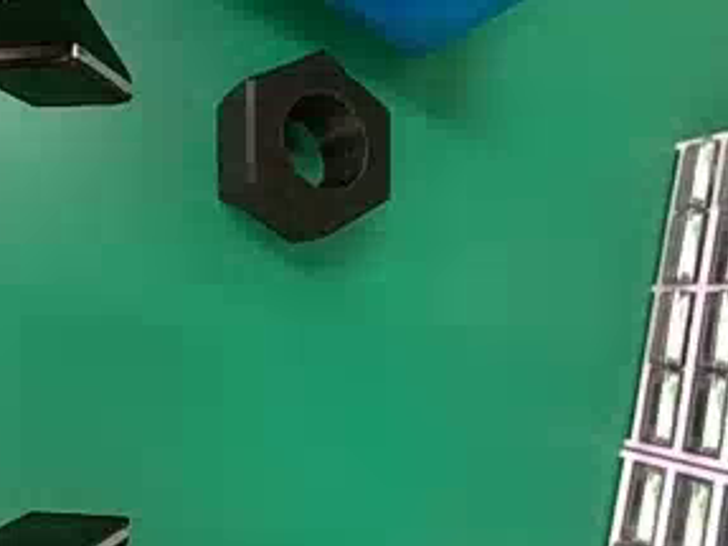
The estimated width of the nut is four inches.
Measured from the camera, the nut is eleven inches away.
The camera is separated from the blue bin by fourteen inches.
